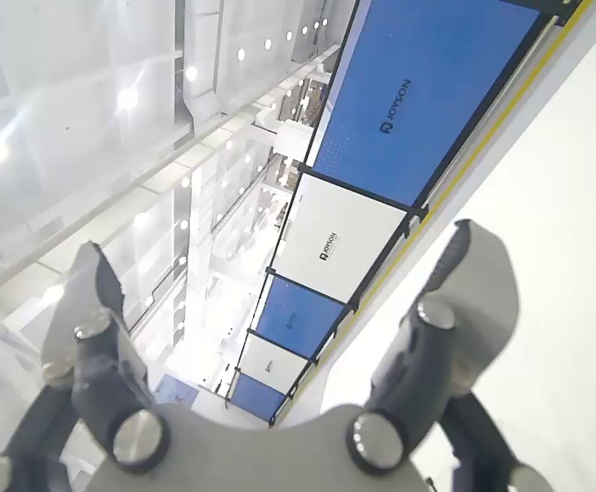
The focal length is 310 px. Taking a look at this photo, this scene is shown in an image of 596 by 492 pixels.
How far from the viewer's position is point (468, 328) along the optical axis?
8.5cm

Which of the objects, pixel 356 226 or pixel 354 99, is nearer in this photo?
pixel 354 99

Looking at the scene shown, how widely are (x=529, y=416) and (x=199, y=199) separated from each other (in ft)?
17.294

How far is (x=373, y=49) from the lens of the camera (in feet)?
5.398

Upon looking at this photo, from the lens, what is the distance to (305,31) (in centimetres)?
583.9

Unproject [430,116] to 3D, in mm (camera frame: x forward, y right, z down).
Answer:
(1824, 793, -789)

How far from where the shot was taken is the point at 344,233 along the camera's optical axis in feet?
9.627

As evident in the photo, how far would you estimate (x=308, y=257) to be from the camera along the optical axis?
10.576ft

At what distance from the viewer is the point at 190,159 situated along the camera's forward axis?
170.55 inches

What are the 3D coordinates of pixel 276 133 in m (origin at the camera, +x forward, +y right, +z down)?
(5.480, -0.403, -2.086)

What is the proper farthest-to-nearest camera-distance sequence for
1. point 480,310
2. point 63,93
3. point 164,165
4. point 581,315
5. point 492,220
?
point 164,165 → point 63,93 → point 492,220 → point 581,315 → point 480,310

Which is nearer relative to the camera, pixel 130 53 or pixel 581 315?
pixel 581 315

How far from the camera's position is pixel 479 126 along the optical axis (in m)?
1.796

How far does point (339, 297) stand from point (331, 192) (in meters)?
1.263

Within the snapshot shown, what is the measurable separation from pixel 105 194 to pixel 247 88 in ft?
9.456

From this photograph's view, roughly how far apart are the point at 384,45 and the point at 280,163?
4.473 m

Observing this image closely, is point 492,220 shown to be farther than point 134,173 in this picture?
No

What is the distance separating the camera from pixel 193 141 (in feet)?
15.037

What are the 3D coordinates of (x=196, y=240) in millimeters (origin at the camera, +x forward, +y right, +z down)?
(5389, -1822, -126)

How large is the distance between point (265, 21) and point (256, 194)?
296.6 cm

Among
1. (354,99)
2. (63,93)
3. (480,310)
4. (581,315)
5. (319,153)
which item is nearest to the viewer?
(480,310)

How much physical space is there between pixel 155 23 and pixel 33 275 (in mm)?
3151

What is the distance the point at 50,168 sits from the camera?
304.4 cm
